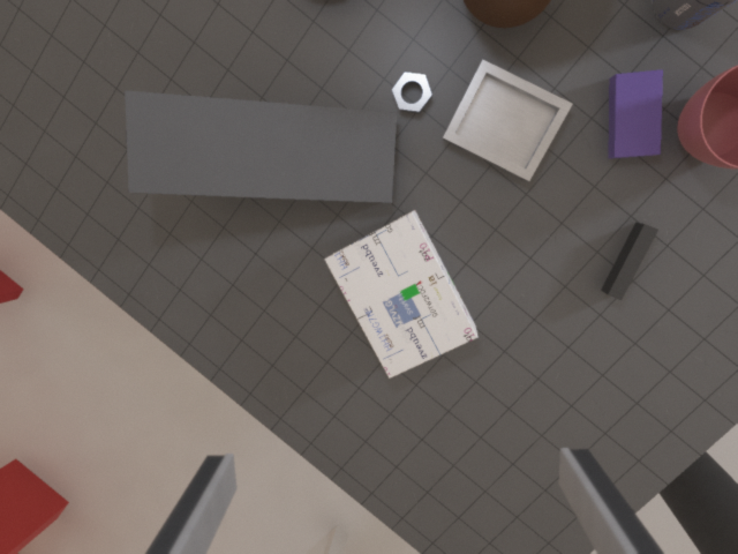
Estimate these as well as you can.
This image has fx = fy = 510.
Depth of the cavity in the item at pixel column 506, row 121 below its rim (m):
0.013
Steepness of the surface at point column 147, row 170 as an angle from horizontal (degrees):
21
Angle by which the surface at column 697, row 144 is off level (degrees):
86
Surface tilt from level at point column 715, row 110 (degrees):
0
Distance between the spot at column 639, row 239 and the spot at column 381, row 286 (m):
0.238
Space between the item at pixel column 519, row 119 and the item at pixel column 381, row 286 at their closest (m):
0.072
